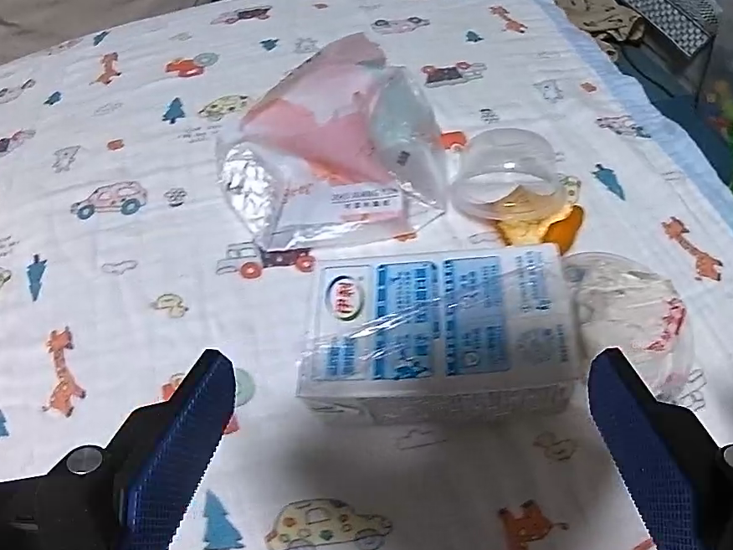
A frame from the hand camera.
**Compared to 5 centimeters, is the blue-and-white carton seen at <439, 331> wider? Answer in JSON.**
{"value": true}

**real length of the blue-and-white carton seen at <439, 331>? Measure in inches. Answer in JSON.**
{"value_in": 4}

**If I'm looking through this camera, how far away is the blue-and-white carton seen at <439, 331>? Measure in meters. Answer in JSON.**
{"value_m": 0.19}

